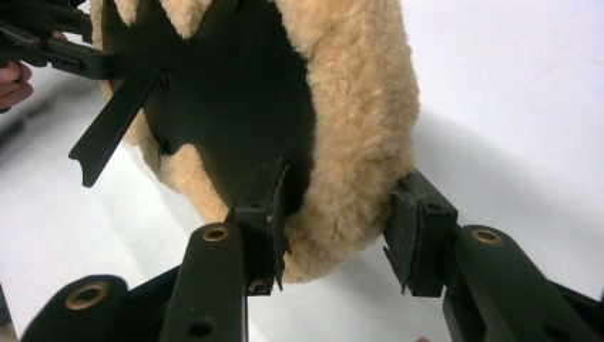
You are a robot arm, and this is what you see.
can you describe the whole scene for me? a black gripper is pinching the edge of a fluffy tan object with a flat black panel in the middle and a black flap sticking out of it. another black gripper seems to be holding it on the left, with a bit of someone's fingers showing at the edge. the surface behind it is plain and white.
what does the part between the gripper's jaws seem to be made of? it looks like a soft, fluffy fleece or plush fabric.
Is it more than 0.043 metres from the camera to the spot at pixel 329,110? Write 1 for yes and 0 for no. 1
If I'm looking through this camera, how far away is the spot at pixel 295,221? About 0.104 metres from the camera.
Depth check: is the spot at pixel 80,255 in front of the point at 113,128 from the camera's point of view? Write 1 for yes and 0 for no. 0
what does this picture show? it shows a black gripper holding a fuzzy tan object with a black panel and a flap on it, over a white surface.
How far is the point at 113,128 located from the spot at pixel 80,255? Approximately 0.115 metres.
